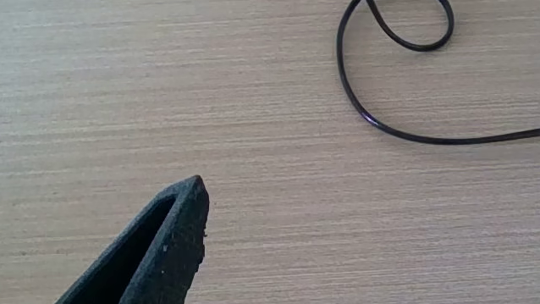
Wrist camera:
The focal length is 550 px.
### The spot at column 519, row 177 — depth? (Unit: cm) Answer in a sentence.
In this image, the depth of the spot at column 519, row 177 is roughly 26.3 cm.

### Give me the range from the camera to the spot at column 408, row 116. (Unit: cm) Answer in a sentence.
The spot at column 408, row 116 has a depth from the camera of 29.2 cm.

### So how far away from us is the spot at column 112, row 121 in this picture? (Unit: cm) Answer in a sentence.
The spot at column 112, row 121 is at a depth of 32.1 cm.

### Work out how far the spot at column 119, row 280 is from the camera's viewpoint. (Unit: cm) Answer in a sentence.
The depth of the spot at column 119, row 280 is 9.3 cm.

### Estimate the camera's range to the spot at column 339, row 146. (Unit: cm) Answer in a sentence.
The range from the camera to the spot at column 339, row 146 is 29.0 cm.

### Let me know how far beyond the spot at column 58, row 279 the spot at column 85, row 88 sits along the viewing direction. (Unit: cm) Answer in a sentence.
The range offset of the spot at column 85, row 88 beyond the spot at column 58, row 279 is 5.7 cm.

